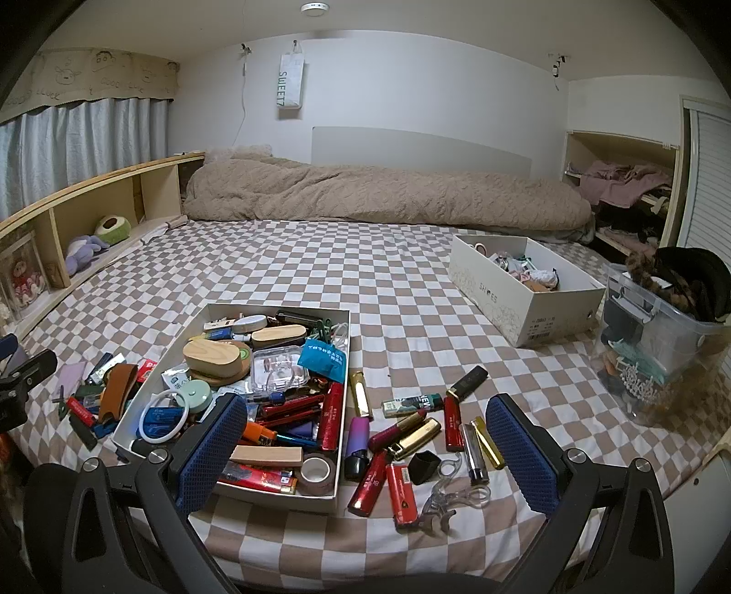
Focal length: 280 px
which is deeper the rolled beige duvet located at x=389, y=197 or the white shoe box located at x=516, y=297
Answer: The rolled beige duvet.
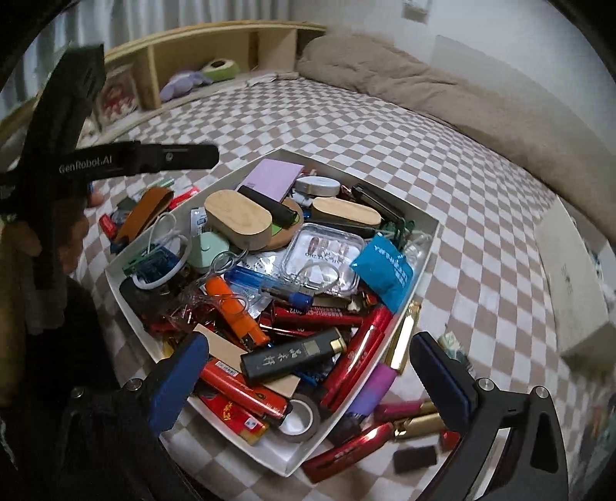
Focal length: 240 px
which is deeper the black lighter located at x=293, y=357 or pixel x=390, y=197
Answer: Pixel x=390, y=197.
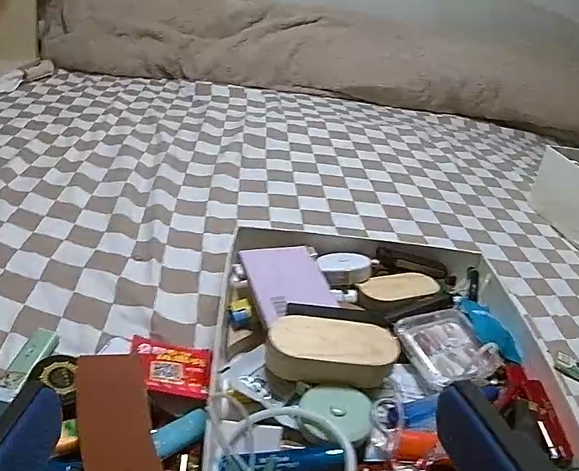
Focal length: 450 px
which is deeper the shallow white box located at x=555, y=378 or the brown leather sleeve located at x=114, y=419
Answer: The shallow white box.
